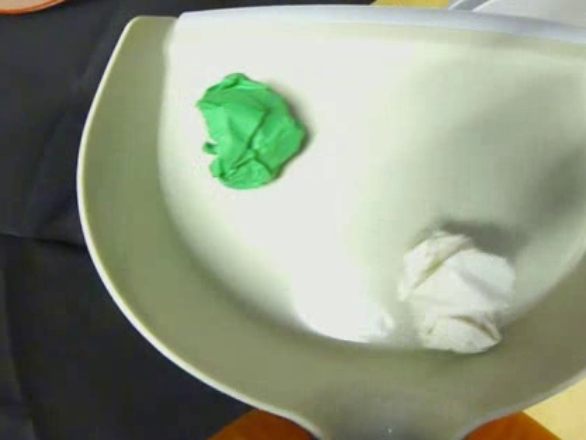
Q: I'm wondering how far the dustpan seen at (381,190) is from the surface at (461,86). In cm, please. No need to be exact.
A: It's about 6 cm.
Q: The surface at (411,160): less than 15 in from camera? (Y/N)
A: Y
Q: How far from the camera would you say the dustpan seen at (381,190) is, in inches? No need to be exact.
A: Its depth is about 7 in.
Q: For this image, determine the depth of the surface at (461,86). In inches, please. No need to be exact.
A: I'd estimate 6 in.
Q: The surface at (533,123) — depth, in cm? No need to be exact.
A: I'd say 16 cm.
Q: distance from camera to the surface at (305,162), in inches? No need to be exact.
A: The depth is 7 in.
